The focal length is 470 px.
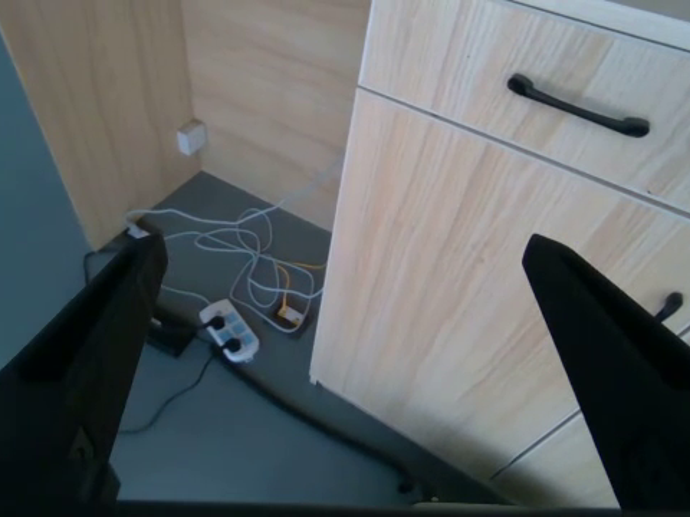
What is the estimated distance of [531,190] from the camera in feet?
1.75

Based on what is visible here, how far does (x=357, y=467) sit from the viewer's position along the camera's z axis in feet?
3.33

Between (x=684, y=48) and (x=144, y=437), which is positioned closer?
(x=684, y=48)

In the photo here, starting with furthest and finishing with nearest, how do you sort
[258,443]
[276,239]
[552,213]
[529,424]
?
[276,239]
[258,443]
[529,424]
[552,213]

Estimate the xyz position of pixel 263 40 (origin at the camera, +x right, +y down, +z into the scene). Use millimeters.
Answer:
(-180, -472, 1002)

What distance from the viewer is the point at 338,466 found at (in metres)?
1.01

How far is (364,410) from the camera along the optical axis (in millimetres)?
1031

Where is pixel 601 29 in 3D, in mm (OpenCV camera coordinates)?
(216, -195, 412)

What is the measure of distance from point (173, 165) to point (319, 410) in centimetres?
78.7

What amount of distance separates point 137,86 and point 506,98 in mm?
915

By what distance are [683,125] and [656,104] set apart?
0.03m

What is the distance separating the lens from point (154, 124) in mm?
1173

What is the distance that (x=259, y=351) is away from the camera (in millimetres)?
1128

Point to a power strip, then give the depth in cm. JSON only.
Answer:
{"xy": [232, 333], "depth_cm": 111.4}

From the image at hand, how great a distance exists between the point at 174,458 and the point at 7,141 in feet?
4.00

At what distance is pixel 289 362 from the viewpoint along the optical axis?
1120 mm

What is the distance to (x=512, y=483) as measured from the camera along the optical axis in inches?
37.29

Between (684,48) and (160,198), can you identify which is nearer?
(684,48)
